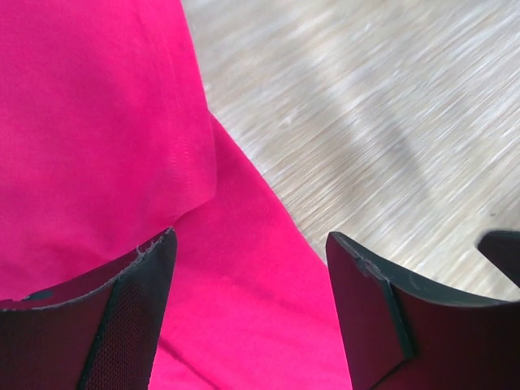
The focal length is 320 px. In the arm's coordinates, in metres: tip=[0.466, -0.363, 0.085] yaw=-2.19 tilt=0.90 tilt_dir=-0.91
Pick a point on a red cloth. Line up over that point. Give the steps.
Red cloth: pixel (248, 276)
Where the gripper would land: (222, 222)
Error right in the picture: about 0.017 m
Error up in the picture: about -0.038 m
Picture right, in the arm's axes = (cos(yaw), sin(yaw)) = (cos(-2.19), sin(-2.19)) = (-0.580, -0.814)
Picture up, in the arm's axes = (-sin(yaw), cos(yaw)) = (0.814, -0.580)
Move = error right * picture right + error up * picture up = 0.017 * (-0.580, -0.814) + (-0.038) * (0.814, -0.580) = (-0.041, 0.008) m
New position = tip + move = (0.466, -0.363) + (-0.041, 0.008) = (0.425, -0.355) m
Distance to move = sqrt((-0.041)^2 + 0.008^2) = 0.042 m
Lined up already (within 0.02 m)? 0.042 >= 0.02, so no
